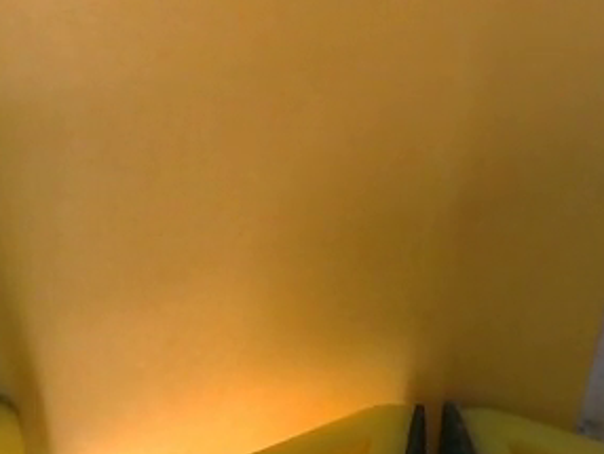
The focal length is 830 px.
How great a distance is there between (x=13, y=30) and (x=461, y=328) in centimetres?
6.5

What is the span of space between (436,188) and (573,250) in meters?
0.015

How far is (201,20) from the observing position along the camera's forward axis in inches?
3.64

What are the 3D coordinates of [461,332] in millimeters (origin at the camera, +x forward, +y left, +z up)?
(88, -17, -11)

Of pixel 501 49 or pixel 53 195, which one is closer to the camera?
pixel 501 49

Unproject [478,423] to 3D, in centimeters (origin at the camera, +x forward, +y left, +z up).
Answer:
(8.3, -1.8, -2.0)

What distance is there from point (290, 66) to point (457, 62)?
19 millimetres

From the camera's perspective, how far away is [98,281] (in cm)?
11.0

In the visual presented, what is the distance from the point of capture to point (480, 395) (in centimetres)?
8.9

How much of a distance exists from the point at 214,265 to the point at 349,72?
0.099ft

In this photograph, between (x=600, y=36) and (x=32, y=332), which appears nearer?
(x=600, y=36)

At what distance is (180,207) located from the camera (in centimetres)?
10.2

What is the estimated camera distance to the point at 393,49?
8.1 cm

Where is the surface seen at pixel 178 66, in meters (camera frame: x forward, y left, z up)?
(0.096, 0.014, 0.018)

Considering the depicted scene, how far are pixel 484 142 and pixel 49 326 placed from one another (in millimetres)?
64

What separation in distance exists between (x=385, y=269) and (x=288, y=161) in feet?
0.052

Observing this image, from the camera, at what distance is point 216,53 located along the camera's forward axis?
0.093 meters

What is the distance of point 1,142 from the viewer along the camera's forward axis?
0.362 feet

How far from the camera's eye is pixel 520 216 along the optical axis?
80mm

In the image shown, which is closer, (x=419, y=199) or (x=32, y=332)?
(x=419, y=199)

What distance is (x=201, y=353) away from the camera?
10.7 cm
